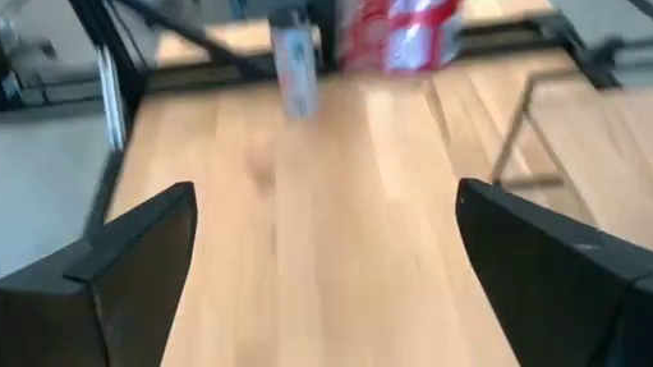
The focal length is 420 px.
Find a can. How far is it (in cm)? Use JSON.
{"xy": [291, 28], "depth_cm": 53.8}
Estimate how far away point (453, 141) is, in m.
0.58
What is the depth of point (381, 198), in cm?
53.2
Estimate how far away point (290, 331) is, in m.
0.44
